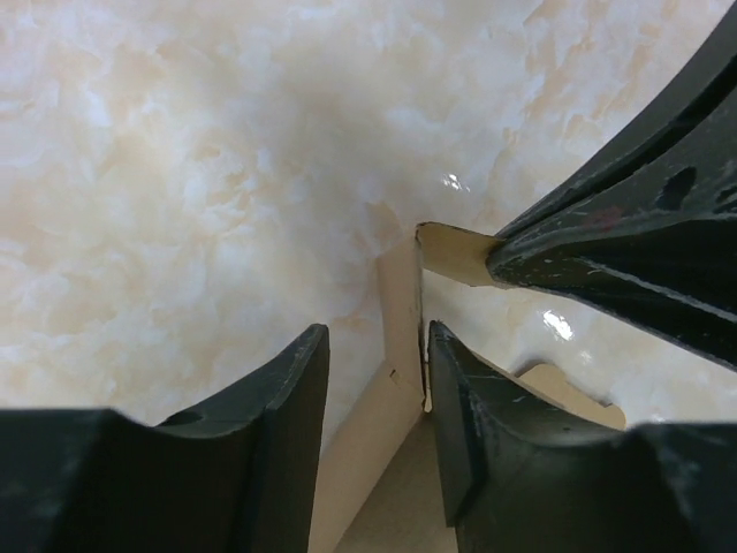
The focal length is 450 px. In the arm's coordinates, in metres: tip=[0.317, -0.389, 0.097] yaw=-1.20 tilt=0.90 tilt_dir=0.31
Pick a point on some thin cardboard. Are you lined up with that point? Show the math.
Thin cardboard: pixel (370, 437)
Where the gripper would land, going straight down: (366, 319)
Gap right in the picture ≈ 0.002 m
Gap up in the picture ≈ -0.060 m
Picture right, in the arm's axes = (cos(yaw), sin(yaw)) = (cos(-1.20), sin(-1.20)) = (0.362, -0.932)
Picture up, in the arm's axes = (-sin(yaw), cos(yaw)) = (0.932, 0.362)
Move = gap right × picture right + gap up × picture up = 0.002 × (0.362, -0.932) + (-0.060) × (0.932, 0.362) = (-0.055, -0.024) m
Target = tip + move = (0.317, -0.389) + (-0.055, -0.024) = (0.262, -0.413) m
Length of the move = √((-0.055)² + (-0.024)²) = 0.060 m
Lined up (within 0.02 m)? 0.060 ≥ 0.02, so no
